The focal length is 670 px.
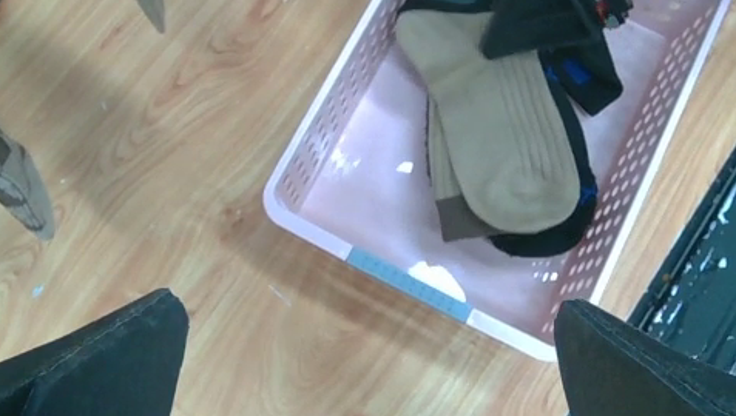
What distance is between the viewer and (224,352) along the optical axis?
467 mm

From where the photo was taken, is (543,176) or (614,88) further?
(614,88)

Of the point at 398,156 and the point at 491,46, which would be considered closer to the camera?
the point at 491,46

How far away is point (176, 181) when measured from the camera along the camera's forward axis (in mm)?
496

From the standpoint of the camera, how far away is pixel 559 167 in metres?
0.426

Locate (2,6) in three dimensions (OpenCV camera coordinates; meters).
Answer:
(-0.291, -0.160, 0.527)

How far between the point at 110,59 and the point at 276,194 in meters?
0.208

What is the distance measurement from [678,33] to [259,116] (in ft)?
1.045

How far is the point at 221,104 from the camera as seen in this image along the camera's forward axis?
0.510 m

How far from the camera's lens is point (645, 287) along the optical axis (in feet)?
1.574

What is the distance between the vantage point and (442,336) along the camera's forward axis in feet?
1.544

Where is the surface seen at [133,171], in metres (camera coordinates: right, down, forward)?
(-0.175, -0.027, 0.497)

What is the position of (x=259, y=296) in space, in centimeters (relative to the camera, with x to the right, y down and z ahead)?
(-7.7, 6.4, 47.6)

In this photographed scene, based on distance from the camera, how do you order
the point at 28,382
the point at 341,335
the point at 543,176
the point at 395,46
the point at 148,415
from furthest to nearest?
the point at 395,46 → the point at 341,335 → the point at 543,176 → the point at 148,415 → the point at 28,382

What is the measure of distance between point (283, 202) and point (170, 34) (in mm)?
187

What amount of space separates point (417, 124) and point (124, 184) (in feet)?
0.732

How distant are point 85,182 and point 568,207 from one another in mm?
345

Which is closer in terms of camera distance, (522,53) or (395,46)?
(522,53)

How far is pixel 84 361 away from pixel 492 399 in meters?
0.399

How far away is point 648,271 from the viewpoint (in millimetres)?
483

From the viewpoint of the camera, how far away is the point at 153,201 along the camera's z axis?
492 millimetres

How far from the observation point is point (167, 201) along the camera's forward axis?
492 mm

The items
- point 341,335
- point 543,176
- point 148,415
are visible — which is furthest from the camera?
point 341,335
